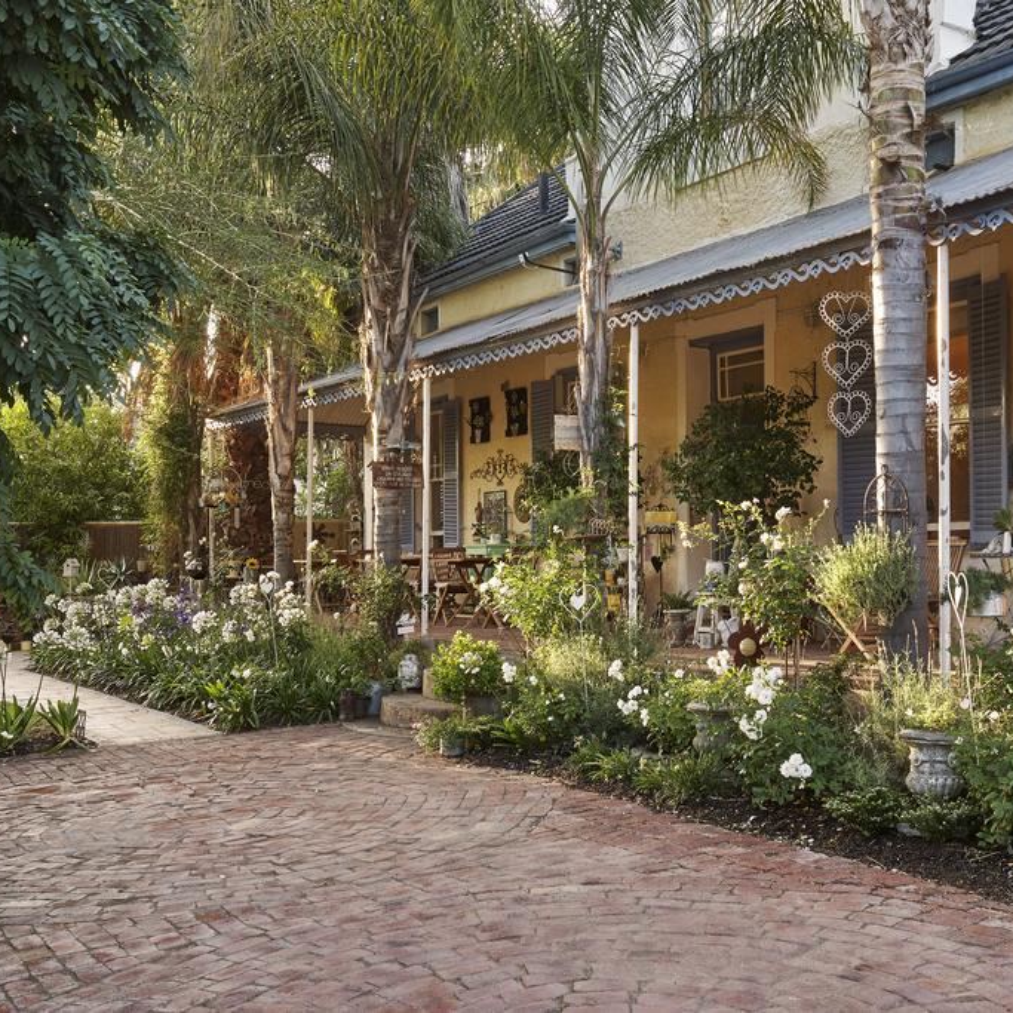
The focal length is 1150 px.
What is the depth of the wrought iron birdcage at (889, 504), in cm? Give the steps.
Edge pixels: (885, 465), (887, 533)
Physical size ≈ 34.4 cm
Size in pixels = √((887 - 885)² + (533 - 465)²) = 68 px
Depth = focal length × physical size / size in pixels = 1150 × 34.4 / 68 = 581.8 cm
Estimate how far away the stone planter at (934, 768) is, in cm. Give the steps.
Edge pixels: (930, 730), (930, 798)
Physical size ≈ 29.8 cm
Size in pixels = 798 - 730 = 68 px
Depth = focal length × physical size / size in pixels = 1150 × 29.8 / 68 = 504.0 cm
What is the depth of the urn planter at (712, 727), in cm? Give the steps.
Edge pixels: (709, 704), (709, 752)
Physical size ≈ 24.9 cm
Size in pixels = 752 - 704 = 48 px
Depth = focal length × physical size / size in pixels = 1150 × 24.9 / 48 = 596.6 cm
